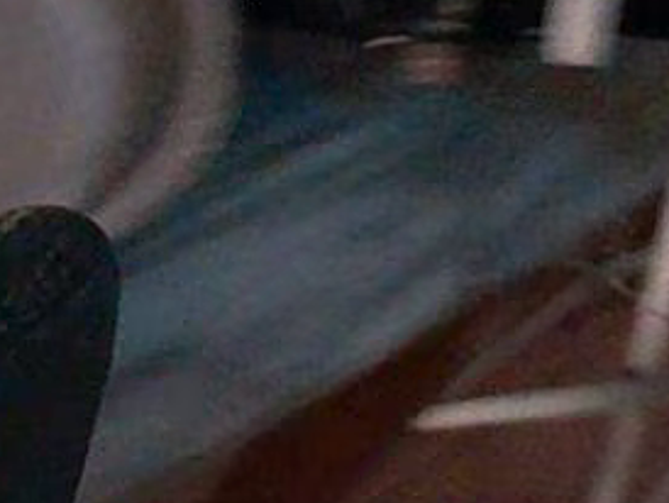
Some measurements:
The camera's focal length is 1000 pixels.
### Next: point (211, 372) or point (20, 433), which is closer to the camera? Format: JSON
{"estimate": "point (20, 433)"}

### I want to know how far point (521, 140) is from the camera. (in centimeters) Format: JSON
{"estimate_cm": 27}

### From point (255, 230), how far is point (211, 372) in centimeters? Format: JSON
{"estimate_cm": 4}

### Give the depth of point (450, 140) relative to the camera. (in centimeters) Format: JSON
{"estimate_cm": 25}

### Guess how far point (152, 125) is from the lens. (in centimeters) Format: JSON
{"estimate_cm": 19}

